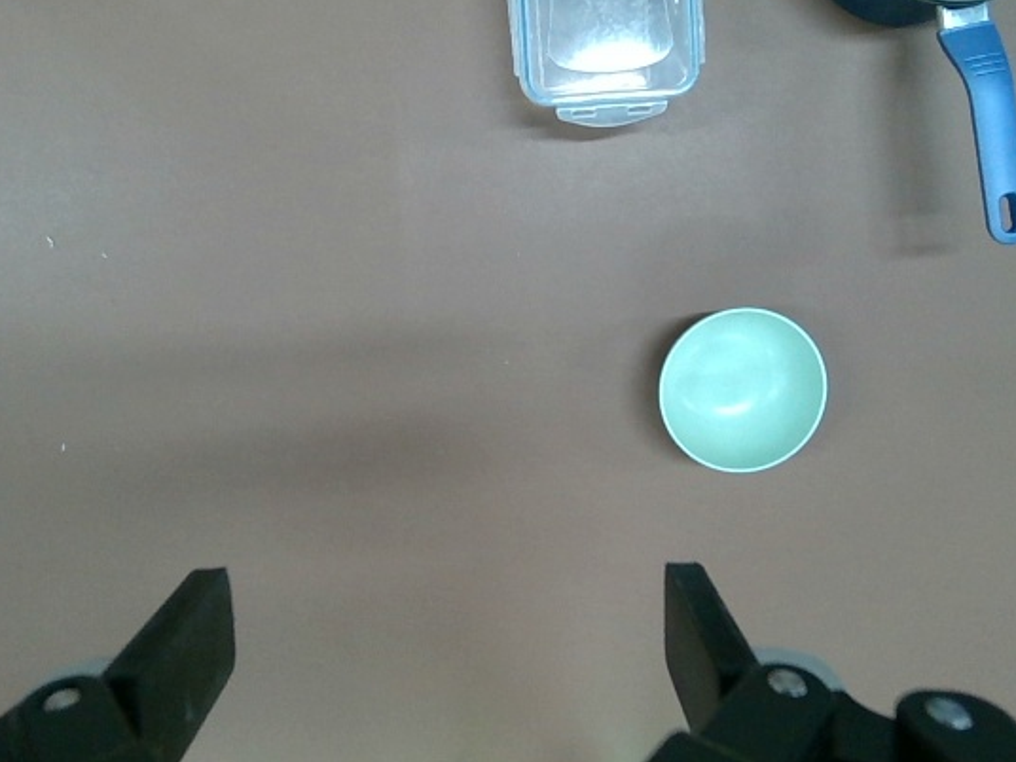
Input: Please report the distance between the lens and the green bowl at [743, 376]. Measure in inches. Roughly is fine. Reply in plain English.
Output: The green bowl at [743, 376] lies at roughly 25 inches from the camera.
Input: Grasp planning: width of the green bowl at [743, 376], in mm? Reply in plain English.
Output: The estimated width of the green bowl at [743, 376] is 134 millimeters.
